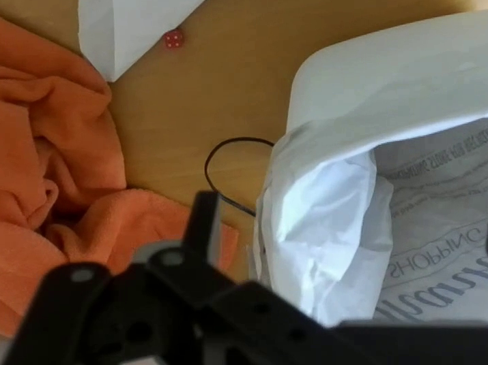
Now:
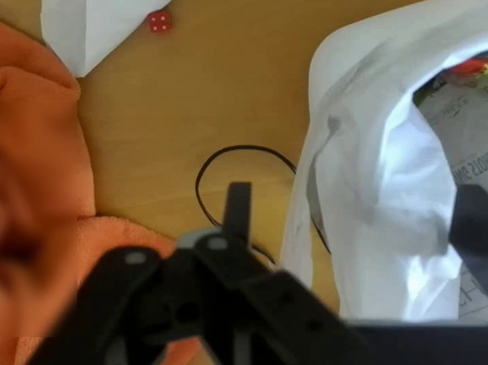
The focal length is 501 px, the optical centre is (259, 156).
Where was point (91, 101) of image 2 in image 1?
[121, 100]
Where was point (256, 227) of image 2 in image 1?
[255, 200]
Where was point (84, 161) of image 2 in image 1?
[116, 148]
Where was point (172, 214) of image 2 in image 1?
[186, 188]
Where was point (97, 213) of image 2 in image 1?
[128, 186]
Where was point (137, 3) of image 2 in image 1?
[155, 25]
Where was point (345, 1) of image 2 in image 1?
[328, 20]
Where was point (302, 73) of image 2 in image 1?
[292, 79]
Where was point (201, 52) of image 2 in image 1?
[207, 61]
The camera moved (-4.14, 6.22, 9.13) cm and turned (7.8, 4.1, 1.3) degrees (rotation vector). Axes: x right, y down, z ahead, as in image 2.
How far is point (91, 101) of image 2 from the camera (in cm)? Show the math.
Same point in image 1: (121, 100)
Lens distortion: small
Corrected for the turn = (121, 100) rotated by (-7.8, -4.1, -1.3) degrees = (82, 172)
Parallax in y = 172 − 101 = 71 px
Pixels from centre = 172 − 156 = 16 px
Depth = (focal length × move down − pixels from centre × move ahead) ÷ parallax = (501 × 6.22 − 16 × 9.13) ÷ 71 = (3116.22 − 146.08) ÷ 71 = 2970.14 ÷ 71 = 41.8 cm
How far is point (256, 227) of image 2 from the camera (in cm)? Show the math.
Same point in image 1: (255, 200)
Lens distortion: small
Corrected for the turn = (255, 200) rotated by (-7.8, -4.1, -1.3) degrees = (220, 271)
Parallax in y = 271 − 227 = 44 px
Pixels from centre = 271 − 156 = 115 px
Depth = (focal length × move down − pixels from centre × move ahead) ÷ parallax = (501 × 6.22 − 115 × 9.13) ÷ 44 = (3116.22 − 1049.95) ÷ 44 = 2066.27 ÷ 44 = 47.0 cm
